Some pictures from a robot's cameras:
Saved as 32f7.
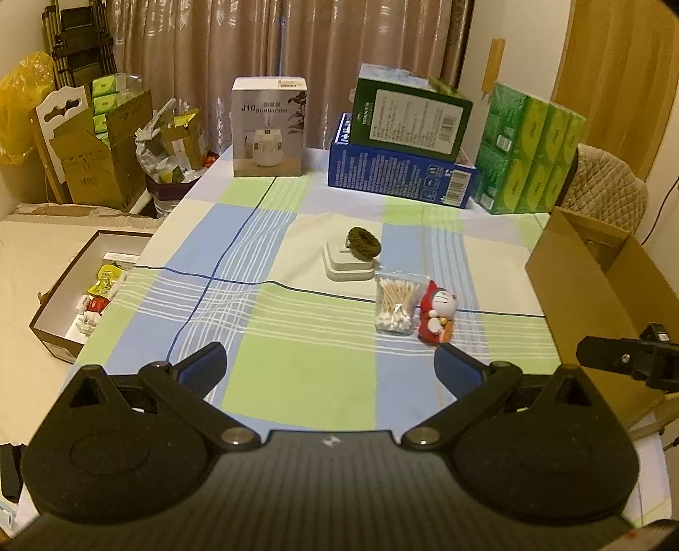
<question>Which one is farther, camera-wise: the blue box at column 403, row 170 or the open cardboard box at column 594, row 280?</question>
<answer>The blue box.</answer>
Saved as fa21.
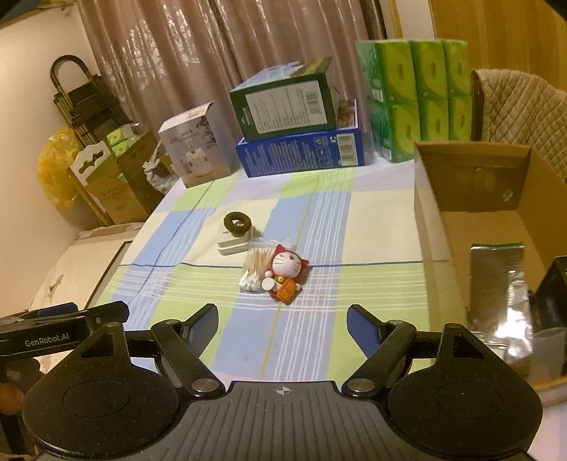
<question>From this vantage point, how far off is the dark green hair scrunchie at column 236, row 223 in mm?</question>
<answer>It's 459 mm away.</answer>
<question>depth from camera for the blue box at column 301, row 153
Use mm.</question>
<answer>543 mm, roughly.</answer>
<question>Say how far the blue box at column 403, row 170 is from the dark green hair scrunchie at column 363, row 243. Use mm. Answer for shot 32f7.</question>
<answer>I get 233 mm.</answer>
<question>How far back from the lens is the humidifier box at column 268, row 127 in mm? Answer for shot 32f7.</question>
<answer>I'd estimate 523 mm.</answer>
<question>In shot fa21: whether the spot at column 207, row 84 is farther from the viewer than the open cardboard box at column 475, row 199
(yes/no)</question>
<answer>yes</answer>
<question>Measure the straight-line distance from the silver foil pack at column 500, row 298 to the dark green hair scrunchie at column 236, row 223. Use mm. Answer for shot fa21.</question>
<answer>Around 412 mm, point to point.</answer>
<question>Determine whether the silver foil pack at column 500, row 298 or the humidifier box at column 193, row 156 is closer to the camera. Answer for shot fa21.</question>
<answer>The silver foil pack is closer.</answer>
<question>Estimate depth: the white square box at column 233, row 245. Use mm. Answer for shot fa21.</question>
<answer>It's 443 mm away.</answer>
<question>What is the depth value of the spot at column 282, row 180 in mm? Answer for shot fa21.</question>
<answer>The camera is 569 mm from the spot at column 282, row 180.</answer>
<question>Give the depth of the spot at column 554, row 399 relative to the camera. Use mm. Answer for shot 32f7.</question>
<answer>About 63 mm from the camera.</answer>
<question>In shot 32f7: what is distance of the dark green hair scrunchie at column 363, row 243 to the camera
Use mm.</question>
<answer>It's roughly 393 mm from the lens.</answer>
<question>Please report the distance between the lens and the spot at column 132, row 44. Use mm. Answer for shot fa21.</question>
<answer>1152 mm.</answer>
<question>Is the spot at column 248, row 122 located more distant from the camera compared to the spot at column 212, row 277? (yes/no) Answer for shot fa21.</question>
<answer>yes</answer>
